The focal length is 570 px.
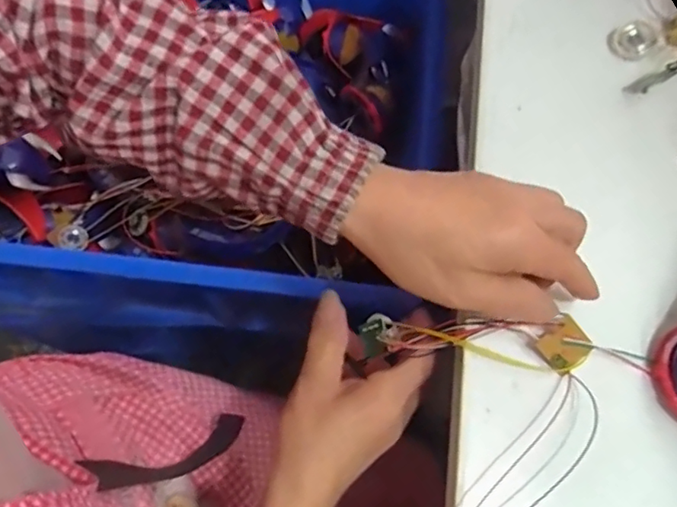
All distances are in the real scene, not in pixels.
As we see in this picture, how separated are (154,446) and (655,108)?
0.409 metres

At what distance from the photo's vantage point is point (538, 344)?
0.308 metres

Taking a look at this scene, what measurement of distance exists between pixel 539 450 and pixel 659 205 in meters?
0.176

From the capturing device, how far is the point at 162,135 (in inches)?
10.67

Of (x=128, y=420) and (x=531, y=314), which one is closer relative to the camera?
(x=531, y=314)

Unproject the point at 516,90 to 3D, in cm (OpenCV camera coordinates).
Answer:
(11.6, -10.6, 36.8)

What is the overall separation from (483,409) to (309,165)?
0.537ft

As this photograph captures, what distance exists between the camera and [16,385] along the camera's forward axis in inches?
15.21

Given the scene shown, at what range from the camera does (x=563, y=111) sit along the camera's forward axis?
371 millimetres

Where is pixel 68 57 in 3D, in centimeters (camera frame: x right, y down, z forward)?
(-11.9, -8.7, 25.2)

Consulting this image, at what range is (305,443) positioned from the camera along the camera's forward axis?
12.25 inches

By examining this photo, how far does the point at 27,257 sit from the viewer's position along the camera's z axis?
46.3cm

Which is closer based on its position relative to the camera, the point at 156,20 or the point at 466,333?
the point at 156,20

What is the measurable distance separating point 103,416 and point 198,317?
302 mm

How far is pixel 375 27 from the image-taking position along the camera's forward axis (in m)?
0.612

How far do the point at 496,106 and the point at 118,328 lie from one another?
517 mm

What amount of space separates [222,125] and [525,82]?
0.700 ft

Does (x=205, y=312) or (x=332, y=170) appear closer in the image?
(x=332, y=170)

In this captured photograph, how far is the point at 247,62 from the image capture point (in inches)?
10.11

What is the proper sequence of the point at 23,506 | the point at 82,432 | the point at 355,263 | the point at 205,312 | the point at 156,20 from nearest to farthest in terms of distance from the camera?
the point at 23,506, the point at 156,20, the point at 82,432, the point at 355,263, the point at 205,312

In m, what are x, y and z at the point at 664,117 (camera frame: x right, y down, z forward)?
(0.212, -0.088, 0.367)

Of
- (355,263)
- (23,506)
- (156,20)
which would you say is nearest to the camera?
(23,506)

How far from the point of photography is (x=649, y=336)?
32.0 cm
